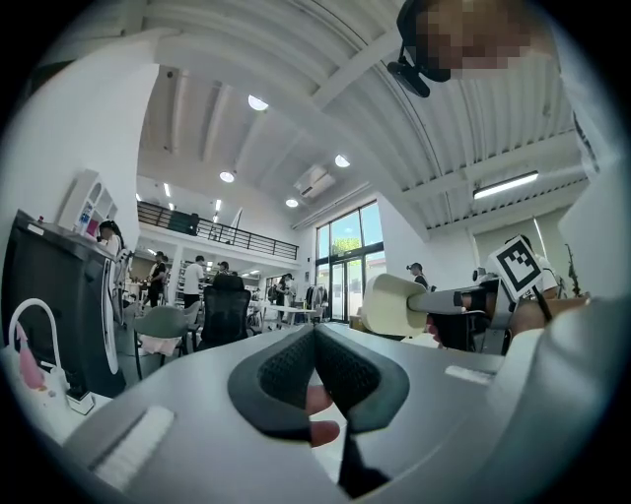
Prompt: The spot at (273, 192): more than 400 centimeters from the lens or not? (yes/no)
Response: Yes

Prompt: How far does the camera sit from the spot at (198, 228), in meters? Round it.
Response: 4.67 meters.

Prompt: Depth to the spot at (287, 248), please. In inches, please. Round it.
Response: Somewhere near 282 inches.

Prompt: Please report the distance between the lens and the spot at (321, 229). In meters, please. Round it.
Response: 6.90 meters or so.

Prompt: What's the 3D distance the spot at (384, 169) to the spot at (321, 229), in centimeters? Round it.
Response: About 529 centimeters, straight-line.

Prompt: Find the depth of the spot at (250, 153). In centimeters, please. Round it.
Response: The spot at (250, 153) sits about 448 centimeters away.

